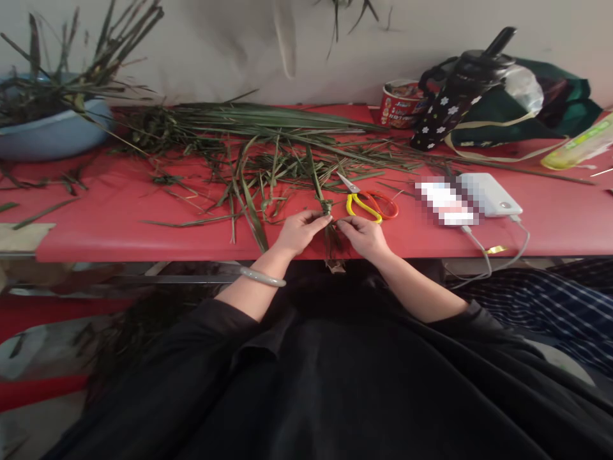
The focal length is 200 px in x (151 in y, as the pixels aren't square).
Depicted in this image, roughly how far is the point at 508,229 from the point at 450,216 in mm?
114

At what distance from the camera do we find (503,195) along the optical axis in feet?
1.328

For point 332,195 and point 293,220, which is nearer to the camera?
point 293,220

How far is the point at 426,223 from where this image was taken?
401 mm

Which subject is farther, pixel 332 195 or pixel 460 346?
pixel 332 195

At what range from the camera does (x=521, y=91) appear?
40.8 cm

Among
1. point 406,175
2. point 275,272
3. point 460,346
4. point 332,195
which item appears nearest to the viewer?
point 460,346

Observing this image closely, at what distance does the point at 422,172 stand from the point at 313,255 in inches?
15.21

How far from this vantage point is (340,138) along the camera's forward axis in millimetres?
560

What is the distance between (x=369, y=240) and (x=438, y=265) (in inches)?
9.85

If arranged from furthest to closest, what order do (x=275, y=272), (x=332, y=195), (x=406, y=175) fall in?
1. (x=406, y=175)
2. (x=332, y=195)
3. (x=275, y=272)

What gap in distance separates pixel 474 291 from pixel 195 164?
99.9 centimetres

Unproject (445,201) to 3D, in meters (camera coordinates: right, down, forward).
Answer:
(0.290, -0.078, 0.408)

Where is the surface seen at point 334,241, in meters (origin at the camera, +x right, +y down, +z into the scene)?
(0.051, 0.027, 0.362)

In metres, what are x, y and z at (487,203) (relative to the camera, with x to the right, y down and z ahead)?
(0.373, -0.072, 0.400)

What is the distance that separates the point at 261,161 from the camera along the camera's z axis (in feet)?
1.643

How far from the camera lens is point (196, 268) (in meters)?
1.075

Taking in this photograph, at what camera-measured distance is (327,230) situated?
1.129 ft

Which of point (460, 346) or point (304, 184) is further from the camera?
point (304, 184)

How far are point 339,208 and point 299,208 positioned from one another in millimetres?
83

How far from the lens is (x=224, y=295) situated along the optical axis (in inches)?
11.07

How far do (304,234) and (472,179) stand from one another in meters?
0.405

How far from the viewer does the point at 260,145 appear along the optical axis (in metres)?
0.516
